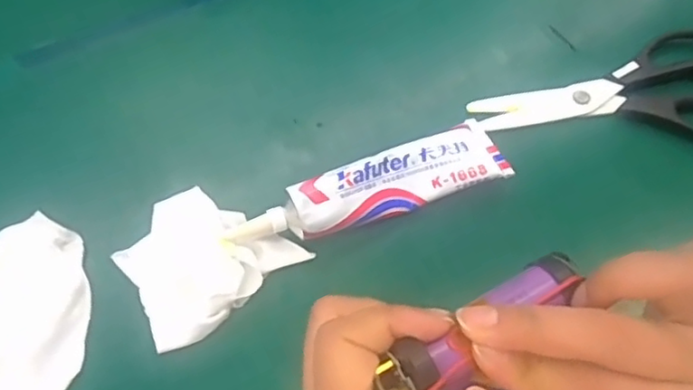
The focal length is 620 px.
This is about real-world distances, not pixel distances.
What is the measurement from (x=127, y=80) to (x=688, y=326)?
366 millimetres

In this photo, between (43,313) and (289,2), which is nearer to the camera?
(43,313)

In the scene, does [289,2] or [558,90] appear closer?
[558,90]

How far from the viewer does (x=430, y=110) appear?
16.38 inches

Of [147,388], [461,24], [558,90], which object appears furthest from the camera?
[461,24]

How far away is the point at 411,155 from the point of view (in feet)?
1.21

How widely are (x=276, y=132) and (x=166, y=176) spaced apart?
0.07 meters

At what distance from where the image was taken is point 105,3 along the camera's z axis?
18.57 inches

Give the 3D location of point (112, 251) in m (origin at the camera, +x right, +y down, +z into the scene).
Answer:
(-0.136, 0.033, 0.364)

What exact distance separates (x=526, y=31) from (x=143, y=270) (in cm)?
30.8

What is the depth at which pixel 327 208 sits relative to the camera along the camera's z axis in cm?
34.9

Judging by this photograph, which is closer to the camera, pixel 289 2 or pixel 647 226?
pixel 647 226

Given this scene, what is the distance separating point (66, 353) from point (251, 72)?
213mm

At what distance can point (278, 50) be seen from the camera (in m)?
0.44

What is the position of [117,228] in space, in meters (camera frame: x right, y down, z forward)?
(-0.136, 0.020, 0.372)

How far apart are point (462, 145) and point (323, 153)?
89 mm

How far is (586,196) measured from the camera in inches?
15.19

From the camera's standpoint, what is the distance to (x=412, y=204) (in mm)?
369

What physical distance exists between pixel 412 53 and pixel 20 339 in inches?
11.95

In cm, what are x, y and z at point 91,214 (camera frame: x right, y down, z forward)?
(-15.3, 1.2, 37.7)

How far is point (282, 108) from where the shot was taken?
0.42m

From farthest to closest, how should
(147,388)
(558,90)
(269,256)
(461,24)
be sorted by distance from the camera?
(461,24) → (558,90) → (269,256) → (147,388)

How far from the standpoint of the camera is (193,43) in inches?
17.56
